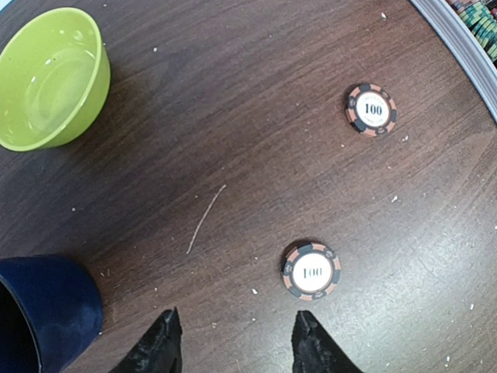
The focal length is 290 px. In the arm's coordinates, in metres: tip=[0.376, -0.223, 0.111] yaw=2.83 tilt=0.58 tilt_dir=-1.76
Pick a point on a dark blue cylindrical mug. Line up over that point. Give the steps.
Dark blue cylindrical mug: at (28, 312)
Where the gripper would land: (247, 273)
Error right in the picture ≈ -0.111 m
Error up in the picture ≈ -0.017 m
Picture right, in the arm's axes = (cos(yaw), sin(yaw)) = (cos(2.83), sin(2.83)) = (-0.952, 0.307)
Picture up, in the arm's axes = (-sin(yaw), cos(yaw)) = (-0.307, -0.952)
Move = error right × picture right + error up × picture up = -0.111 × (-0.952, 0.307) + (-0.017) × (-0.307, -0.952) = (0.111, -0.018) m
New position = tip + move = (0.376, -0.223) + (0.111, -0.018) = (0.487, -0.241) m
Distance to move = √(0.111² + (-0.018)²) = 0.112 m
Lined up to begin with (within 0.02 m)? 0.112 ≥ 0.02, so no
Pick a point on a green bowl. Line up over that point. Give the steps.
Green bowl: at (49, 82)
Where the gripper would land: (247, 273)
Error right in the picture ≈ -0.169 m
Error up in the picture ≈ 0.147 m
Picture right, in the arm's axes = (cos(yaw), sin(yaw)) = (cos(2.83), sin(2.83)) = (-0.952, 0.307)
Picture up, in the arm's axes = (-sin(yaw), cos(yaw)) = (-0.307, -0.952)
Move = error right × picture right + error up × picture up = -0.169 × (-0.952, 0.307) + 0.147 × (-0.307, -0.952) = (0.116, -0.192) m
New position = tip + move = (0.376, -0.223) + (0.116, -0.192) = (0.492, -0.415) m
Distance to move = √(0.116² + (-0.192)²) = 0.224 m
Lined up to begin with (within 0.02 m)? 0.224 ≥ 0.02, so no
